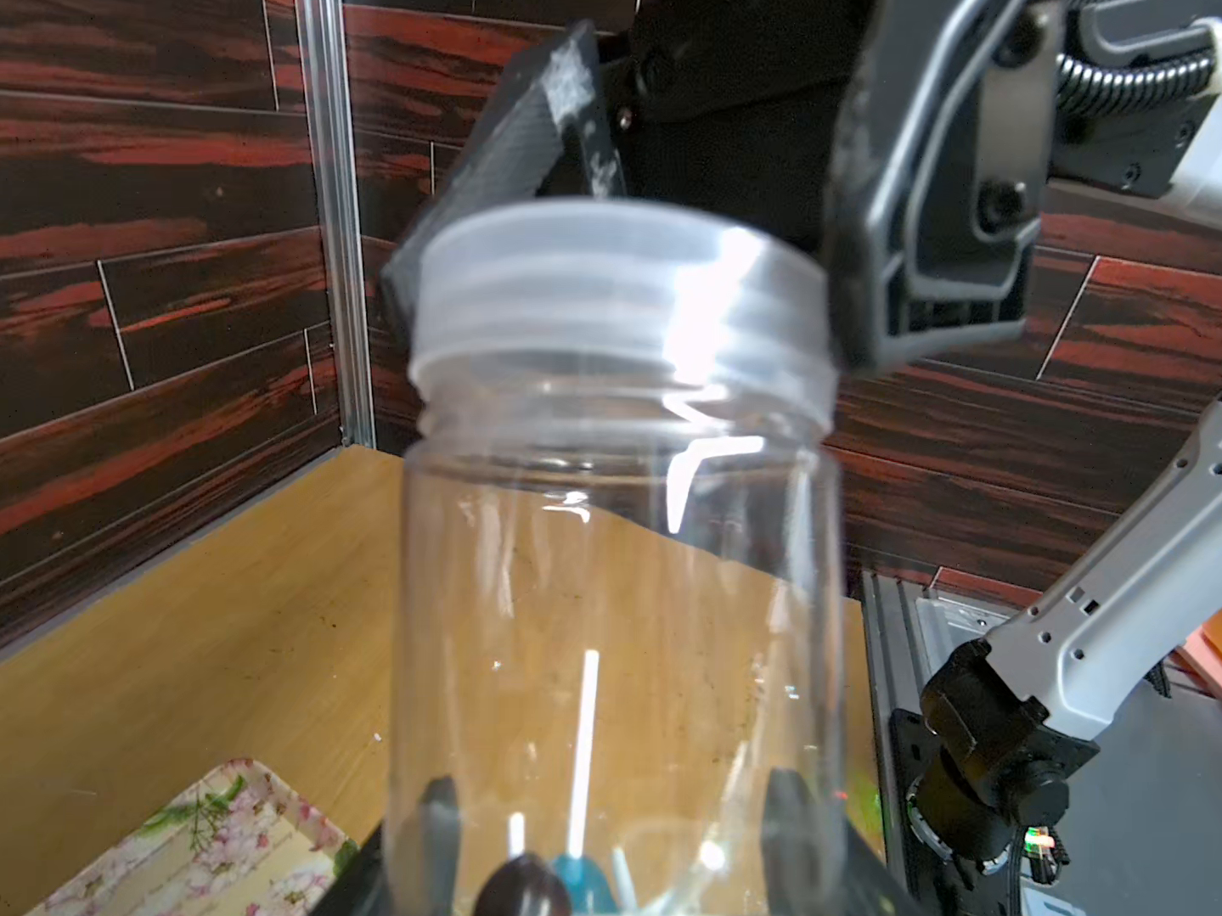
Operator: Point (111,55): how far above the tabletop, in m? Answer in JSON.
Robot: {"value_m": 0.399}
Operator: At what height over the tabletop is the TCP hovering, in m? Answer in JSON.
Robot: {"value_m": 0.311}
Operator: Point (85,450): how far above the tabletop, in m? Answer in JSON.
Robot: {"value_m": 0.117}
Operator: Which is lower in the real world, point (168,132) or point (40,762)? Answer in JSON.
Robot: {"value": "point (40,762)"}
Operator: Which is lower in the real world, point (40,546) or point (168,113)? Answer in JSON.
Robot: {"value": "point (40,546)"}
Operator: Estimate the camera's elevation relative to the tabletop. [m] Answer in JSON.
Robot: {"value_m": 0.402}
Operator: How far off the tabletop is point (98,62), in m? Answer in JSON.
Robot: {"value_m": 0.394}
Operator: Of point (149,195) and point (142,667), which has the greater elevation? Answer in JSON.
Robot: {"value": "point (149,195)"}
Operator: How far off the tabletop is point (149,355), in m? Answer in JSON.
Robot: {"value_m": 0.177}
